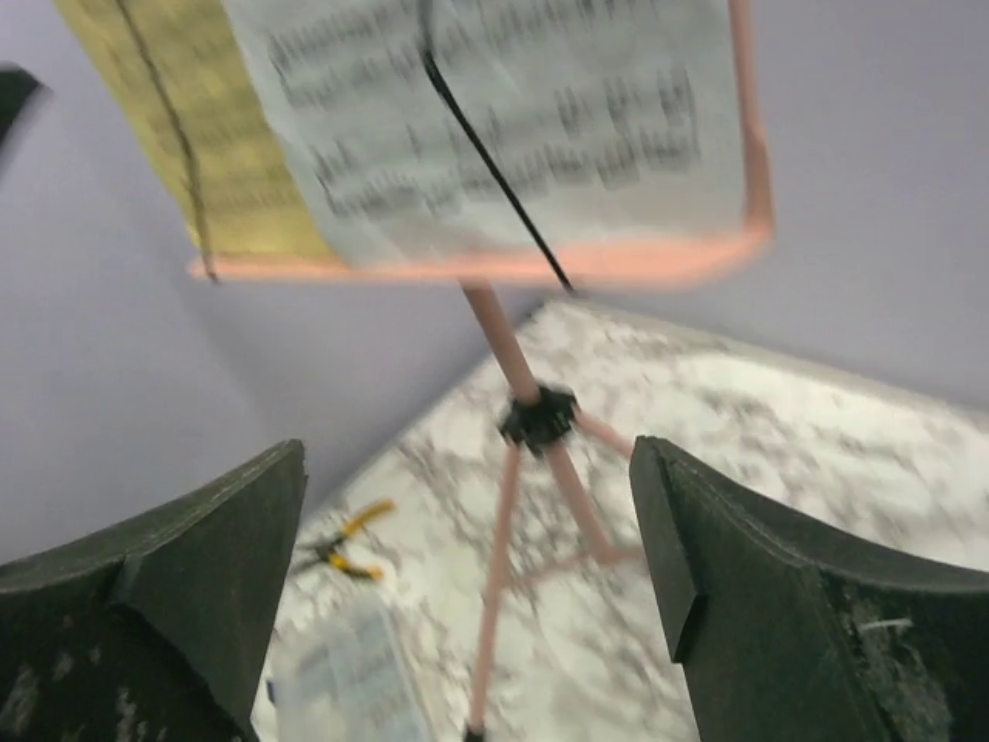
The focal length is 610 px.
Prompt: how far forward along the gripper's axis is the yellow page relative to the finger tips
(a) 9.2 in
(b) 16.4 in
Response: (a)

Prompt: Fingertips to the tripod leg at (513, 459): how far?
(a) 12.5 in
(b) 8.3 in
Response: (a)

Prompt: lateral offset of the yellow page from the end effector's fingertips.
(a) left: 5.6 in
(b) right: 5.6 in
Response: (a)

